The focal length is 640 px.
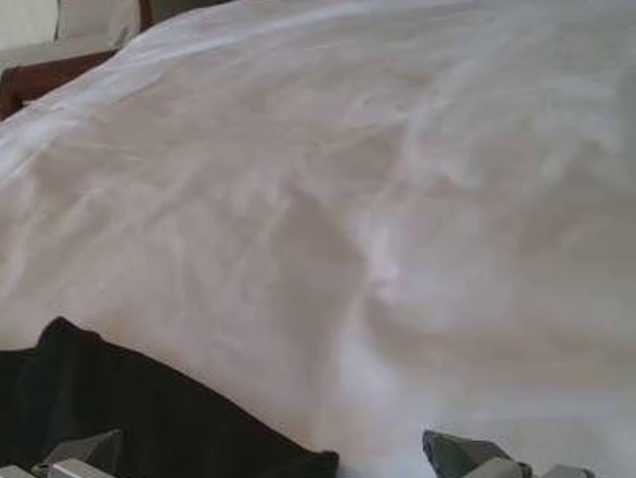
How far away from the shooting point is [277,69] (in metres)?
0.761

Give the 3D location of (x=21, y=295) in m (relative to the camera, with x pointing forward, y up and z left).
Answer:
(0.395, -0.036, 0.193)

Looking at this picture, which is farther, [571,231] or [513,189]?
[513,189]

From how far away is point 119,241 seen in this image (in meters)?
0.437

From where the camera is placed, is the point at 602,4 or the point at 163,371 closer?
the point at 163,371

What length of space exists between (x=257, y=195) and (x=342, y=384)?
0.668 ft

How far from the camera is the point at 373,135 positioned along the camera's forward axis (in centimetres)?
51.5

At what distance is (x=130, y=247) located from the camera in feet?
1.391

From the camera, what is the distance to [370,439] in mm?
259

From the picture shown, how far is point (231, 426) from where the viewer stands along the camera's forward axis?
271 millimetres

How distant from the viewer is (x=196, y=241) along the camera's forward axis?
416mm

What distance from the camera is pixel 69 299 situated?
379mm

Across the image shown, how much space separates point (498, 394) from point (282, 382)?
96 mm

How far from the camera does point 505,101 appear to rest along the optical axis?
1.624ft

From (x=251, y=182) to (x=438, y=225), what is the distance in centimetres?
16.2

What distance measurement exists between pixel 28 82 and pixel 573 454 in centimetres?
163.9

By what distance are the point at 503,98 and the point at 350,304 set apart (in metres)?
0.247

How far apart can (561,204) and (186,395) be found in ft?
0.743

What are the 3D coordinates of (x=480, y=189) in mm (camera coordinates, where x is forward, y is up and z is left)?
(395, 28, -95)

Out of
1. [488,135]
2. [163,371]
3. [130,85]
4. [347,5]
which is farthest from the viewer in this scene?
[347,5]

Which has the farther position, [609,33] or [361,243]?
[609,33]

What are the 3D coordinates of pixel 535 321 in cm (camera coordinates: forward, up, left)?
(29.5, -3.7, -9.7)

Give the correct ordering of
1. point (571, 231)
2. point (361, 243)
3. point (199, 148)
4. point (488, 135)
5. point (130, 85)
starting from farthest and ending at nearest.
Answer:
point (130, 85) → point (199, 148) → point (488, 135) → point (361, 243) → point (571, 231)
